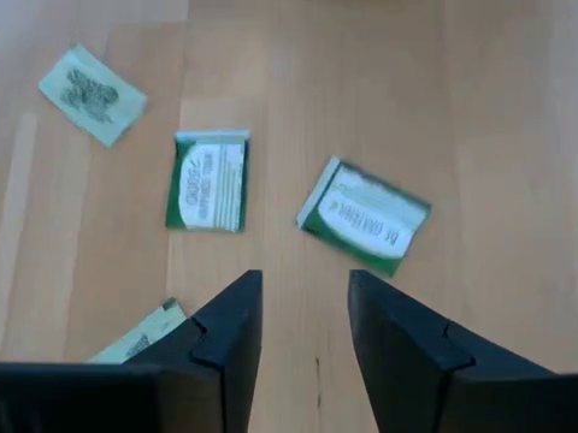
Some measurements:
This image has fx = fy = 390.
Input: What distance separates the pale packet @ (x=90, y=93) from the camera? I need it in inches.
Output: 8.3 inches
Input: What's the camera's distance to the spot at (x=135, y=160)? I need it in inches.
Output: 7.9 inches
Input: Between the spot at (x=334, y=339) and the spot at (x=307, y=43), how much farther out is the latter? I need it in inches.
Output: 1.4 inches
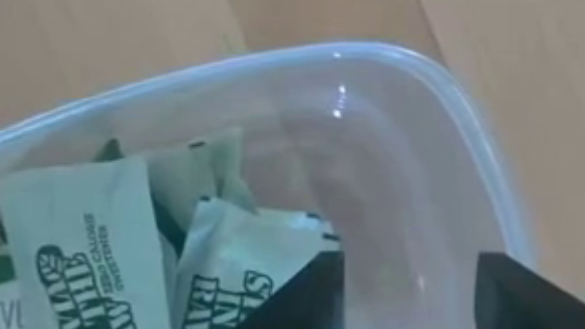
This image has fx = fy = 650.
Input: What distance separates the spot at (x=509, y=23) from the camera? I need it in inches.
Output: 7.0 inches
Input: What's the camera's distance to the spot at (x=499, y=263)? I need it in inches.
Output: 3.5 inches
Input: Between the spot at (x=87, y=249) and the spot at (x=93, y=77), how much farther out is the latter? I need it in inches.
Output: 1.3 inches
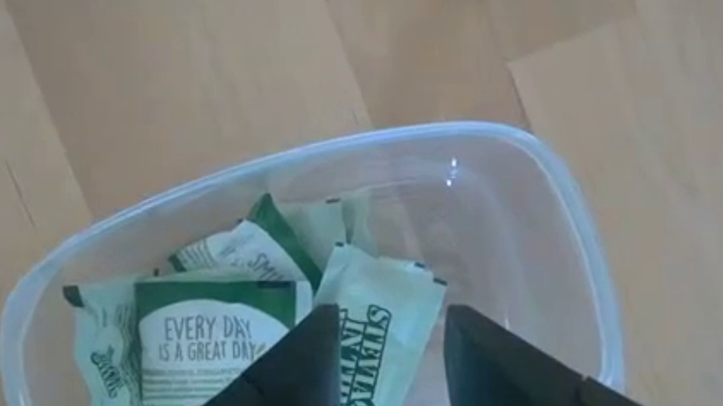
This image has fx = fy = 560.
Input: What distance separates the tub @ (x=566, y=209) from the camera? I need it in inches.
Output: 5.5 inches
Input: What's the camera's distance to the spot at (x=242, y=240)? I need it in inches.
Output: 6.1 inches
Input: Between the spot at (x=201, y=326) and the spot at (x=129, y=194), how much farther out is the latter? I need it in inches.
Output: 0.9 inches
